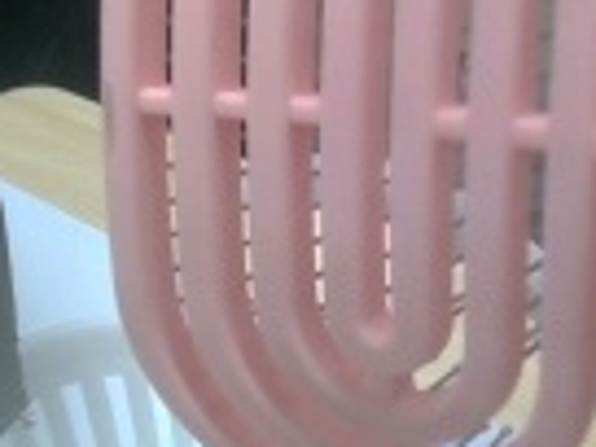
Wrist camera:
estimated 3D distance, pixel <159, 155> to pixel <510, 85> (mm):
46
estimated depth of pixel <116, 361> (mm):
185
spatial distance pixel <414, 361> to pixel <76, 317> (mm):
243
pixel <164, 247> depth (from camera) (mm):
121
